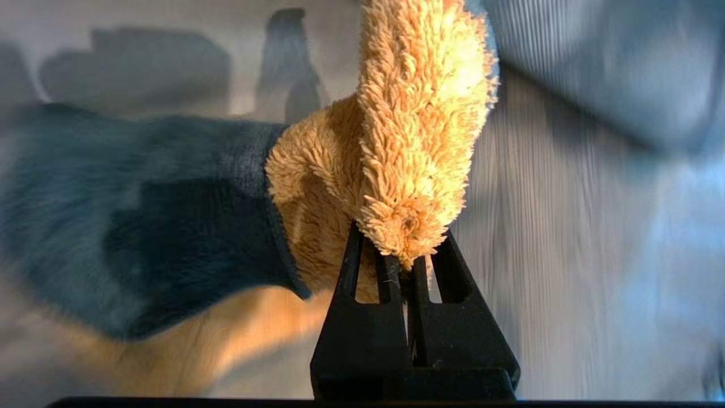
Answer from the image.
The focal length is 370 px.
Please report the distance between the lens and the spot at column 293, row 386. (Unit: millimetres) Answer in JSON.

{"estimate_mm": 275}

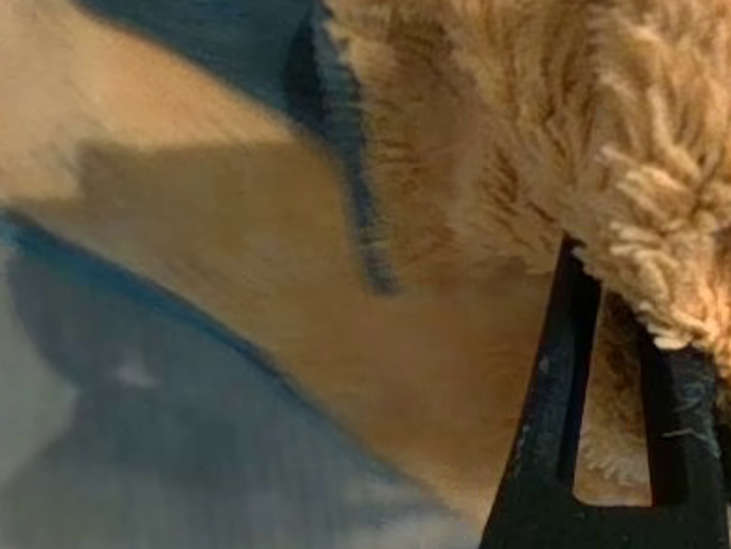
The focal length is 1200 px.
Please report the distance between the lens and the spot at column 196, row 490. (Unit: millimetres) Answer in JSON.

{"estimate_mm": 301}

